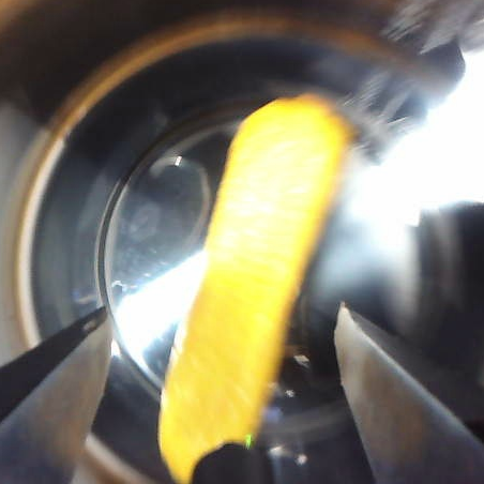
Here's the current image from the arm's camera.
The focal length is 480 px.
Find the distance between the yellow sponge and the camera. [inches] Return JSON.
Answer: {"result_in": 5.9}
